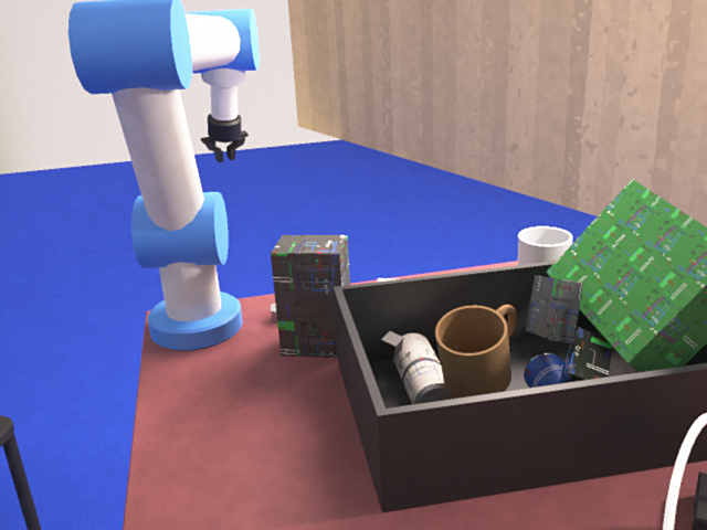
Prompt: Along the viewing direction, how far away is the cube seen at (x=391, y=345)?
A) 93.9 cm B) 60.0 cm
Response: A

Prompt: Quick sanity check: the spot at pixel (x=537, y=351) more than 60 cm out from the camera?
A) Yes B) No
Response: A

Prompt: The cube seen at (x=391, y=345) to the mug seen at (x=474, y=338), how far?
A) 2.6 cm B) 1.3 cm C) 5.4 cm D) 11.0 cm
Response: D

